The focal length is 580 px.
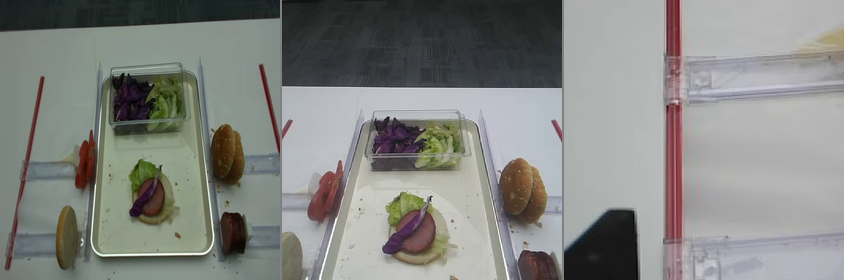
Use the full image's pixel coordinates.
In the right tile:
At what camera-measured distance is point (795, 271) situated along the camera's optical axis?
33.3 centimetres

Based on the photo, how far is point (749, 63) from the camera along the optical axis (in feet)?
1.349

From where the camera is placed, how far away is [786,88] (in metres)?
0.397

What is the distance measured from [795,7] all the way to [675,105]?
12.3 cm

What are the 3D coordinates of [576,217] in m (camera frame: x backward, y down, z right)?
(-0.362, 0.047, -0.077)

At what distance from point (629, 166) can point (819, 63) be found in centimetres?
14.9

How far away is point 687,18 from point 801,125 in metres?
0.126

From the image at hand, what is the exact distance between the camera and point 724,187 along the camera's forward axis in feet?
1.192

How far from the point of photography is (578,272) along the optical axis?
0.300 ft

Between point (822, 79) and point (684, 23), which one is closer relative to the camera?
point (822, 79)

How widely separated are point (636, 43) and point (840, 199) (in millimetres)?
188

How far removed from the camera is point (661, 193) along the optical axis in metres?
0.365

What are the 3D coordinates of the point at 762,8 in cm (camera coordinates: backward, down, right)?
(-43.8, -10.0, 4.4)

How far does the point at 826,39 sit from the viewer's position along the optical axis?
41.7 cm

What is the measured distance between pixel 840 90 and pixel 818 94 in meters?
0.016

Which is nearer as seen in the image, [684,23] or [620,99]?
[620,99]

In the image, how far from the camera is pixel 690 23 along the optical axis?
1.430ft

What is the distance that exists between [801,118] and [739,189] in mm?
66

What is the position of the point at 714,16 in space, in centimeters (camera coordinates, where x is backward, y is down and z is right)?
(-43.7, -9.4, 0.8)

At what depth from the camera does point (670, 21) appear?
1.439ft

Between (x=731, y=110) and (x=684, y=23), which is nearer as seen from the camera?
(x=731, y=110)
